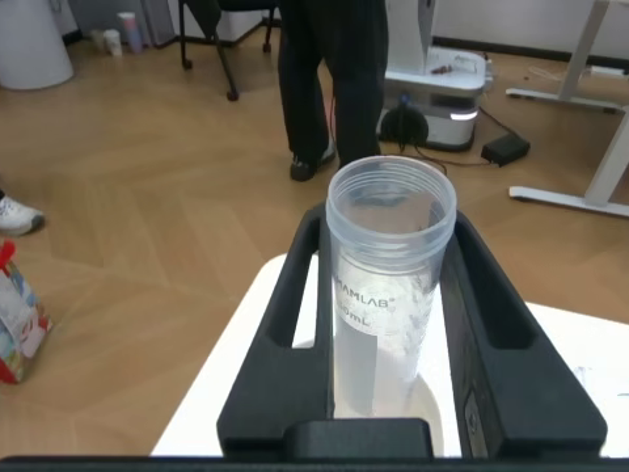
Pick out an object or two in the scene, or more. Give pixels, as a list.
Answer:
- tube (385,283)

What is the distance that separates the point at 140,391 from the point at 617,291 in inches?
53.10

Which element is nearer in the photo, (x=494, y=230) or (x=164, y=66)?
(x=494, y=230)

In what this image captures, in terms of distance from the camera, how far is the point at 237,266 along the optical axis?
1322mm

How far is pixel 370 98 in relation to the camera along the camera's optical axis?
49.01 inches

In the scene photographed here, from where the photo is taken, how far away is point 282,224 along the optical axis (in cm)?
145.9

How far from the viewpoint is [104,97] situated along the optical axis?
86.75 inches

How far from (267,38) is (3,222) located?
190.8 cm

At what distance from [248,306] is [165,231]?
4.069 ft

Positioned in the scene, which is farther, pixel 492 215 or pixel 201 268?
pixel 492 215

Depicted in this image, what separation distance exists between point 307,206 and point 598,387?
131.4 cm

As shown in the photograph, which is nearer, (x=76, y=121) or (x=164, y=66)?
(x=76, y=121)

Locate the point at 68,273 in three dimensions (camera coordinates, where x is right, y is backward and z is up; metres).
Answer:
(-0.734, -1.324, -0.112)

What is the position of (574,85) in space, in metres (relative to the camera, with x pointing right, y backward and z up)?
(1.350, -2.081, 0.780)

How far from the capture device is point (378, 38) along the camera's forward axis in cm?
116.0

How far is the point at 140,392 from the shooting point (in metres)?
1.028

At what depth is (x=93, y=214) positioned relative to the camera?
153.0 cm

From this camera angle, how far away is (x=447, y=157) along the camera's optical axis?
1746 millimetres
